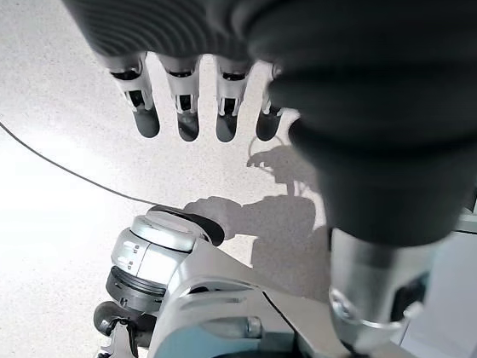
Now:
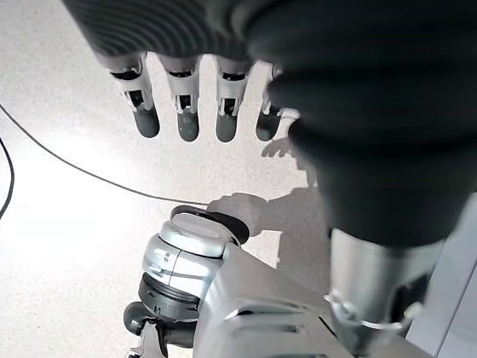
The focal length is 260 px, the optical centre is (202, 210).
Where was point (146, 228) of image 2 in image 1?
[119, 227]
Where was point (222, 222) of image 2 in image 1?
[196, 221]
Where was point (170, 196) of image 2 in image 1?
[147, 196]
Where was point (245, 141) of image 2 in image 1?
[223, 146]
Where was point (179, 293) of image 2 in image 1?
[146, 285]
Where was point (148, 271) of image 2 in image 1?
[117, 263]
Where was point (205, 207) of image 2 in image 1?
[181, 208]
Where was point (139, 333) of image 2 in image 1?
[109, 334]
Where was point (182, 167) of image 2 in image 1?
[160, 168]
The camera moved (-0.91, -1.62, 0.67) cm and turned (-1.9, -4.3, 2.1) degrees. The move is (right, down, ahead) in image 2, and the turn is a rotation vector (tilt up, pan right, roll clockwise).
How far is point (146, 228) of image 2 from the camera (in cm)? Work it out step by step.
Same point in image 1: (119, 227)
Lens distortion: small
Corrected for the turn = (119, 227) rotated by (1.9, 4.3, -2.1) degrees = (141, 221)
Disparity in y = 221 - 228 = -7 px, too small to triangulate
Estimated depth ≈ 58.6 cm
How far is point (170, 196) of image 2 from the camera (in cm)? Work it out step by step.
Same point in image 1: (147, 196)
Lens distortion: small
Corrected for the turn = (147, 196) rotated by (1.9, 4.3, -2.1) degrees = (166, 189)
Disparity in y = 189 - 196 = -7 px, too small to triangulate
Estimated depth ≈ 59.3 cm
